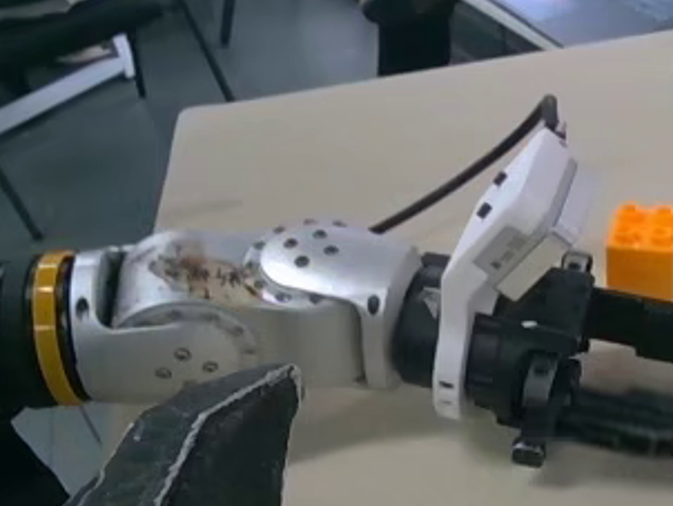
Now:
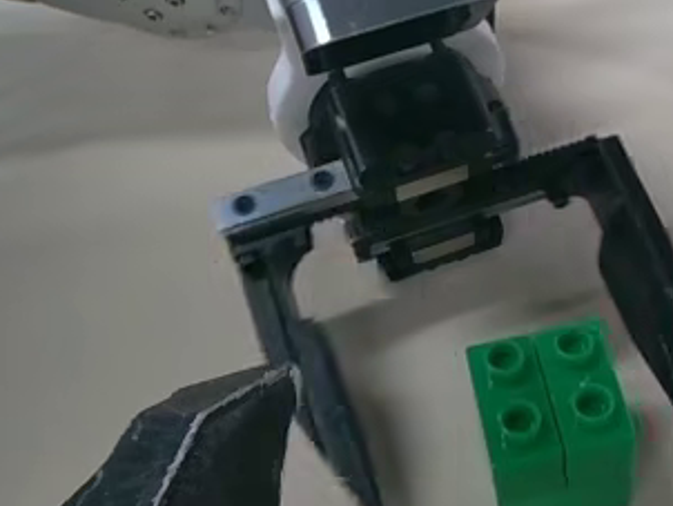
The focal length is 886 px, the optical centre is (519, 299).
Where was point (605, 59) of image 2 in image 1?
out of view
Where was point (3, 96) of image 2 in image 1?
hidden
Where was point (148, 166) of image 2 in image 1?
out of view
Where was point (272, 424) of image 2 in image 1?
on the gripper
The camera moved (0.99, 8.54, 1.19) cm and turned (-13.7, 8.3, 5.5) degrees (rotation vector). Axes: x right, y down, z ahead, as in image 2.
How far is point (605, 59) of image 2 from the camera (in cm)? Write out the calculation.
Same point in image 1: out of view, so can't triangulate
Estimated depth ~ 30.2 cm
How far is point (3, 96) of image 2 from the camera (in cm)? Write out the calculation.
Same point in image 1: hidden, so can't triangulate
Estimated depth ~ 30.9 cm
